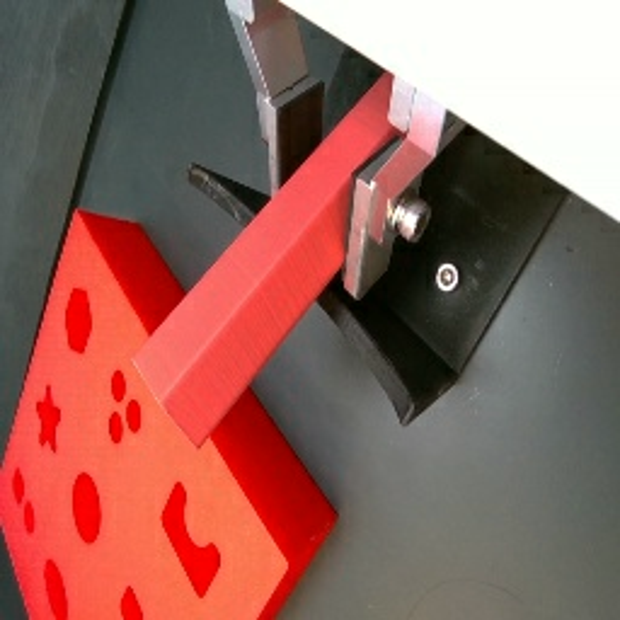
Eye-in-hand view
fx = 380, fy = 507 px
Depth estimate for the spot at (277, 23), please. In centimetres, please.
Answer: 12.2 centimetres
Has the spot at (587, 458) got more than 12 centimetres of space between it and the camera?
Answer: yep
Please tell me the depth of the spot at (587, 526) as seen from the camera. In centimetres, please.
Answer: 15.0 centimetres
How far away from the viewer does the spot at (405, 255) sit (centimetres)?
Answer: 18.2 centimetres
